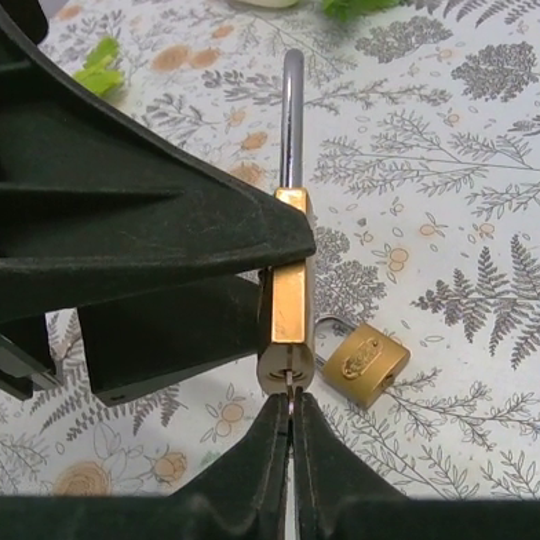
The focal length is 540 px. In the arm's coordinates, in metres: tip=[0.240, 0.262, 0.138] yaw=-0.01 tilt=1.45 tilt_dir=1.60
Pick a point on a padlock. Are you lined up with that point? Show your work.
Padlock: pixel (368, 361)
Where the gripper would land if lowered straight down: (291, 406)
Error right in the image ≈ 0.005 m
Error up in the image ≈ 0.073 m
Image right, in the arm's axes = (cos(yaw), sin(yaw)) = (cos(-0.01), sin(-0.01)) = (1.000, -0.010)
Image up, in the arm's axes = (-sin(yaw), cos(yaw)) = (0.010, 1.000)
Move = error right × image right + error up × image up = 0.005 × (1.000, -0.010) + 0.073 × (0.010, 1.000) = (0.006, 0.073) m
Goal = tip + move = (0.240, 0.262) + (0.006, 0.073) = (0.246, 0.335) m
Length of the move = √(0.006² + 0.073²) = 0.073 m
Lined up (within 0.02 m)? 0.073 ≥ 0.02, so no
